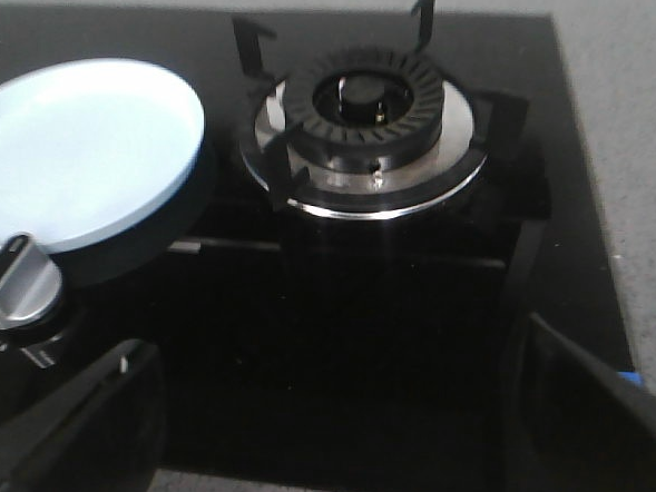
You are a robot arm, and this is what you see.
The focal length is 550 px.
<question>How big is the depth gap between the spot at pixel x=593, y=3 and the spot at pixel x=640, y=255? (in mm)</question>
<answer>176mm</answer>
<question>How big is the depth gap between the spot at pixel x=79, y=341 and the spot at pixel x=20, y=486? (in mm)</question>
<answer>226mm</answer>
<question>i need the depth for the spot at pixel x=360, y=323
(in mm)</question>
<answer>293mm</answer>
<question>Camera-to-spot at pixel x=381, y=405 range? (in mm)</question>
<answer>265mm</answer>
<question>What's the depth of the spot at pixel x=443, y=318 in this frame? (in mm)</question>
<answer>292mm</answer>
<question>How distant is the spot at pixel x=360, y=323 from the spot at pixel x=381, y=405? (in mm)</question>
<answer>45mm</answer>
